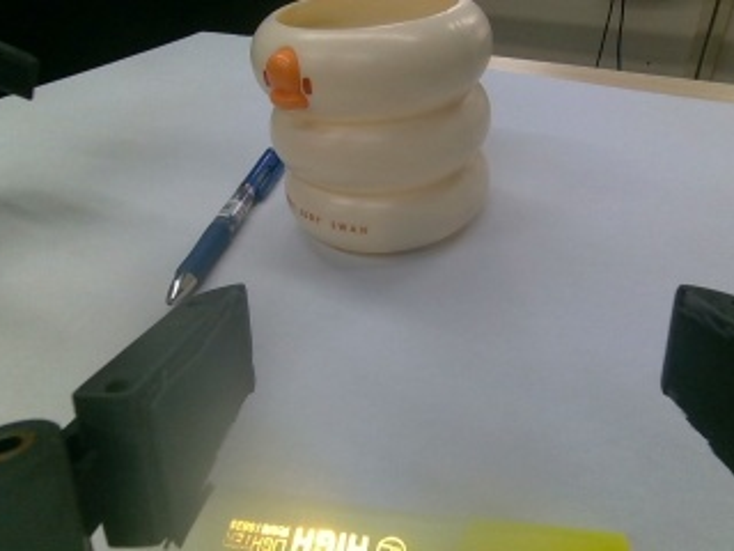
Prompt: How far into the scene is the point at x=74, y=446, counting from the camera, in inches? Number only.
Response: 2.5

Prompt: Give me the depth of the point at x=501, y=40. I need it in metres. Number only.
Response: 1.426

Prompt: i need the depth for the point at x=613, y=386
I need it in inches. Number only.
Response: 6.4

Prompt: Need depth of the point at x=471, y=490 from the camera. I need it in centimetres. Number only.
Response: 14.4

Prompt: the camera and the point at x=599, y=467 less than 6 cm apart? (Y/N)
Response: N

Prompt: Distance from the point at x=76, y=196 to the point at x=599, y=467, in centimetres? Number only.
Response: 32.5

